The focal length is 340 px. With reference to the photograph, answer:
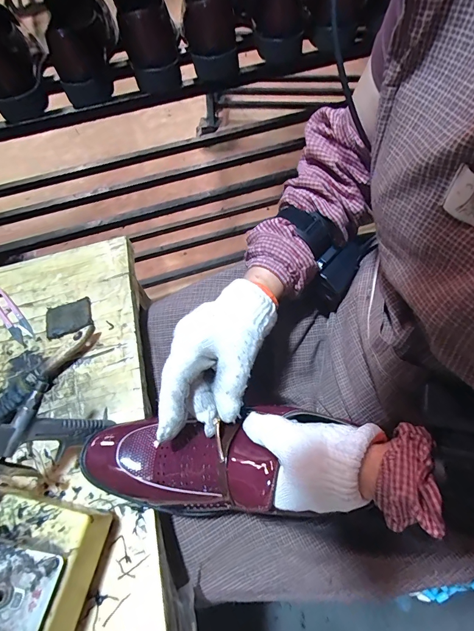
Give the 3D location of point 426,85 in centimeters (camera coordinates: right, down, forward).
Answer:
(11.9, -14.3, 21.0)

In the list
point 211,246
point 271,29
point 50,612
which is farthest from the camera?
point 211,246

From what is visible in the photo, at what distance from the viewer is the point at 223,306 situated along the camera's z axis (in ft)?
1.073

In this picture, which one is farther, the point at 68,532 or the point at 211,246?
the point at 211,246

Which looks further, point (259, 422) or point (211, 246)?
point (211, 246)

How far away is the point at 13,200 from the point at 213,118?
0.835 meters

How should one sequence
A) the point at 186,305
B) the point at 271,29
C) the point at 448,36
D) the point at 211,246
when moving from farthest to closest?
the point at 211,246 > the point at 271,29 > the point at 186,305 > the point at 448,36

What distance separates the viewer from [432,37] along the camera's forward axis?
200 mm

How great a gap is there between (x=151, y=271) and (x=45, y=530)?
93.6 cm

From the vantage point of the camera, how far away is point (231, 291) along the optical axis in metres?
0.335

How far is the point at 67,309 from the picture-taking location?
1.451ft

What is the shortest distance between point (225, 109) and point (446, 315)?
4.979ft

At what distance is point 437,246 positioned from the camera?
0.202 m

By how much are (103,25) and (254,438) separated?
70.6 cm

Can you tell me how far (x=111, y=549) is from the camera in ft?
1.017

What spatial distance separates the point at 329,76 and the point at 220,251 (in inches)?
24.31

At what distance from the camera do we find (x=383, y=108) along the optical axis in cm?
23.9

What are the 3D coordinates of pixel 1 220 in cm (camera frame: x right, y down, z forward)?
(-53.4, -21.5, 79.5)

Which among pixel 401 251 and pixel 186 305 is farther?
pixel 186 305

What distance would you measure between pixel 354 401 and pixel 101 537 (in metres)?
0.268

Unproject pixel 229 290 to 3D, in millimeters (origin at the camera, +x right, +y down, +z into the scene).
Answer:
(-7, -24, 337)

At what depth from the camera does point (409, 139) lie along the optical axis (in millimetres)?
220

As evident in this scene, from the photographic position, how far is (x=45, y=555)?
10.10 inches
